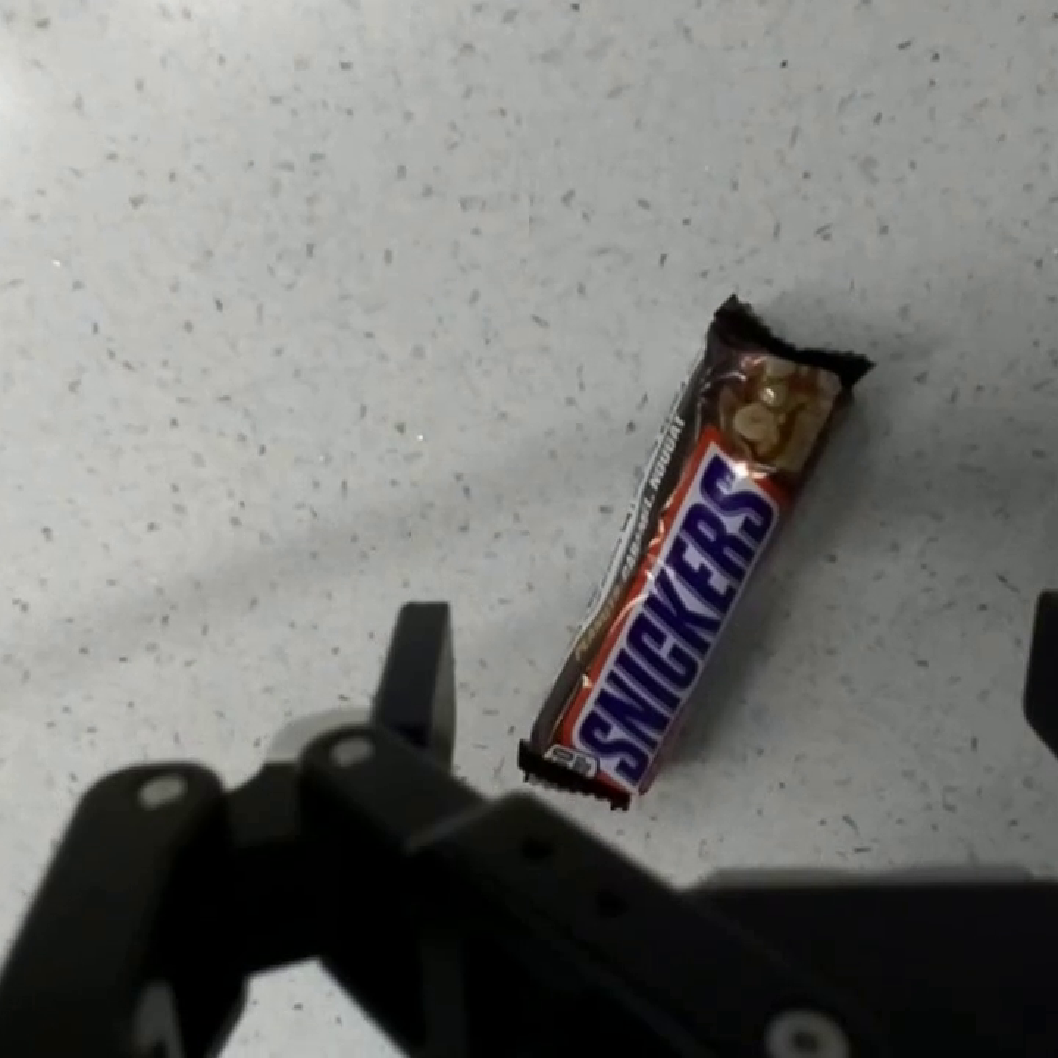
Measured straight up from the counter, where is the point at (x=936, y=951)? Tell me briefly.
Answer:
Its height is 16.1 cm.
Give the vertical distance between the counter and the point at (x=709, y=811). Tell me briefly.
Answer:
It's 0.0 cm up.
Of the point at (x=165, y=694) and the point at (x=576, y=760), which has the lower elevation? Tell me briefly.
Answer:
The point at (x=165, y=694) is lower.
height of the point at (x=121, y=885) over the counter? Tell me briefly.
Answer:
It's 15.7 cm up.
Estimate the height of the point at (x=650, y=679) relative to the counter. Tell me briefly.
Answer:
It's 2.2 cm up.
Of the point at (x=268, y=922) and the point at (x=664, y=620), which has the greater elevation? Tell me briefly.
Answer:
The point at (x=268, y=922) is higher.
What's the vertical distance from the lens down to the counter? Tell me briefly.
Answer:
The camera is at 23.4 cm.
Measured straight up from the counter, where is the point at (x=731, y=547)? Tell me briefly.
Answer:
Its height is 2.3 cm.
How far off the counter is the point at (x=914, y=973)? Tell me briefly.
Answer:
It's 16.3 cm up.
